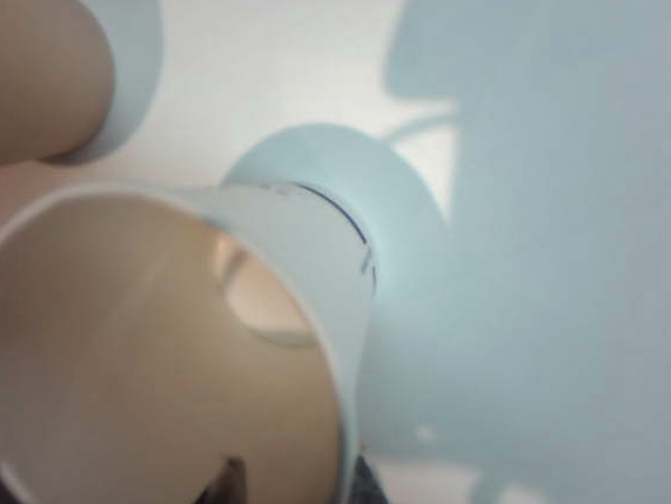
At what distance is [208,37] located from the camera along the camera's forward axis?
0.162m

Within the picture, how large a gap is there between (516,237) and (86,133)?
0.138 metres

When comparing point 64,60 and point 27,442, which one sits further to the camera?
point 64,60

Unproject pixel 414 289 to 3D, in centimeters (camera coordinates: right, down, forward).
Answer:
(2.4, 1.2, 16.4)

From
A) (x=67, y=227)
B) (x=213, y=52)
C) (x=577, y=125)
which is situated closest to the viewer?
(x=67, y=227)

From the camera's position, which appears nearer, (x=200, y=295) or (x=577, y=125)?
(x=577, y=125)

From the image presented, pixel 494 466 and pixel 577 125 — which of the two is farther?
pixel 494 466

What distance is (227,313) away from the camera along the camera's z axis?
0.585 ft

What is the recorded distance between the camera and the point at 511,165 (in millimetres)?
148

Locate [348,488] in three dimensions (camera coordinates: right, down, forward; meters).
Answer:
(0.002, 0.038, 0.087)

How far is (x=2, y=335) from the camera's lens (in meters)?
0.105

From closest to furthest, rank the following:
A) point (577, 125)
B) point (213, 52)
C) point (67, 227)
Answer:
point (67, 227) → point (577, 125) → point (213, 52)

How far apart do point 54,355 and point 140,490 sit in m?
0.034

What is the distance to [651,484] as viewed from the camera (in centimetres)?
16.0

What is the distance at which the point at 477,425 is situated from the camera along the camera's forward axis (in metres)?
0.170

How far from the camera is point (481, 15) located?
0.463 ft

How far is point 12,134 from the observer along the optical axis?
143 mm

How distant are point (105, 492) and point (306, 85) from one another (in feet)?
0.379

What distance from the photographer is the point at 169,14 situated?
16.3 cm

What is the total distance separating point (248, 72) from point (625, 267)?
122mm

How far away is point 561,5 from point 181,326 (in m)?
0.134

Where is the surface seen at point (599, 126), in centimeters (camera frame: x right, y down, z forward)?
(7.0, -3.3, 14.0)

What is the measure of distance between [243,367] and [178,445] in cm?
3.8
